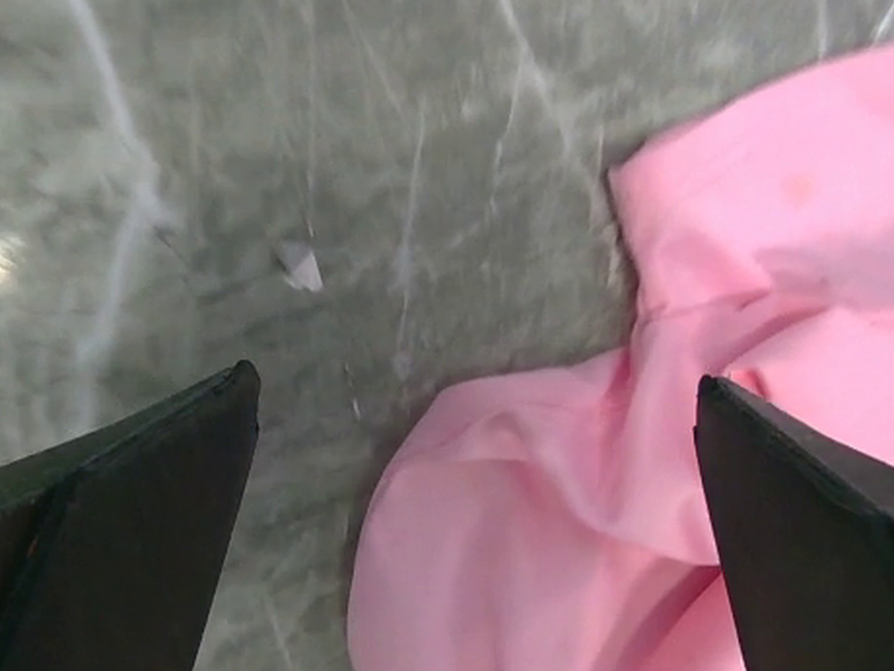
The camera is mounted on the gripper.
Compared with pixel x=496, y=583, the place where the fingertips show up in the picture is higher.
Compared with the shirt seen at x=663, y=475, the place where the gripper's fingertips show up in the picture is higher.
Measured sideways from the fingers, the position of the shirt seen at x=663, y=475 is 5 cm right.
